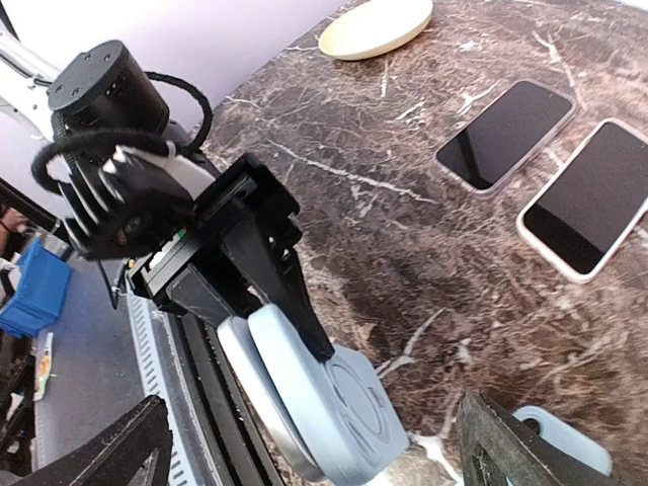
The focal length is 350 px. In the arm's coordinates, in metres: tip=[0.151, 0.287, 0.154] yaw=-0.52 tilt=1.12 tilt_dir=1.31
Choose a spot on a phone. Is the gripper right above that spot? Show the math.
Phone: pixel (530, 113)
Going straight down, the gripper lands at: (316, 420)
Error right in the picture ≈ 0.157 m
Error up in the picture ≈ 0.242 m
Picture right, in the arm's axes = (cos(yaw), sin(yaw)) = (cos(-0.52), sin(-0.52)) = (0.868, -0.497)
Picture up, in the arm's axes = (-sin(yaw), cos(yaw)) = (0.497, 0.868)
Move = error right × picture right + error up × picture up = 0.157 × (0.868, -0.497) + 0.242 × (0.497, 0.868) = (0.257, 0.132) m
Goal = tip + move = (0.151, 0.287) + (0.257, 0.132) = (0.408, 0.419) m
Length of the move = √(0.257² + 0.132²) = 0.289 m
Lined up (within 0.02 m)? 0.289 ≥ 0.02, so no
